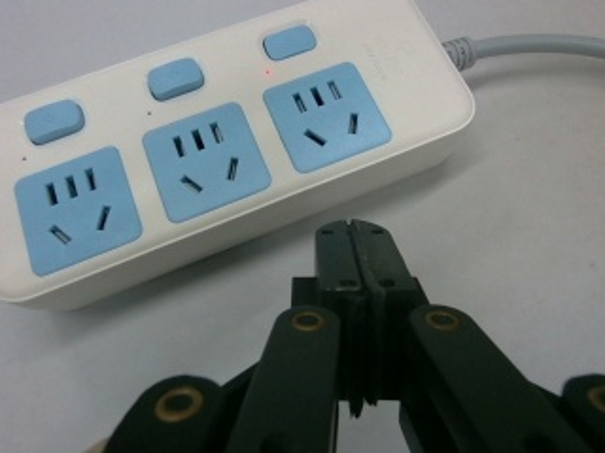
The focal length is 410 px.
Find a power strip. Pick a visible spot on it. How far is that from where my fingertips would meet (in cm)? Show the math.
Where the fingertips would meet: at (350, 253), depth ~ 11.4 cm
Power strip: at (137, 167), depth ~ 13.1 cm
Ahead = object depth - fingertip depth = 13.1 - 11.4 = 1.7 cm
Right of the fingertips ~ -6.7 cm
Down from the fingertips ~ -2.7 cm
Distance = sqrt(ahead**2 + right**2 + down**2) = sqrt(1.7**2 + (-6.7)**2 + (-2.7)**2) = 7.4 cm
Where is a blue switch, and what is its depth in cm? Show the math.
Location: (292, 42)
Edge pixels: (265, 50), (312, 35)
Apparent span = sqrt((312 - 265)**2 + (50 - 35)**2) = 49 px
Real span ~ 1.8 cm
Distance from the camera = focal length * real span / apparent span = 410 * 1.8 / 49 = 15.1 cm
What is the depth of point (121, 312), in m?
0.147
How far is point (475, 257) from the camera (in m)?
0.154
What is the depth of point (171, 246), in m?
0.126
